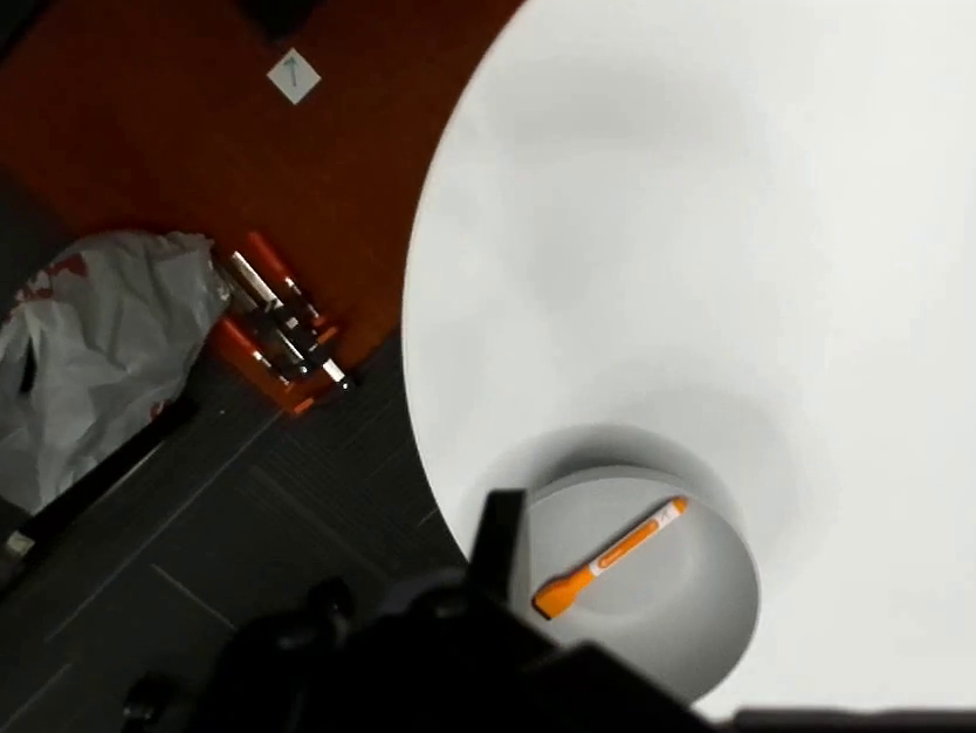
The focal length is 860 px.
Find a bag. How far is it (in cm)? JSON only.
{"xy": [93, 350], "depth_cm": 100.4}
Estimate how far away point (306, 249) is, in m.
1.291
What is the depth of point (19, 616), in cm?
148.7
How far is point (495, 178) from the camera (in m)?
0.486
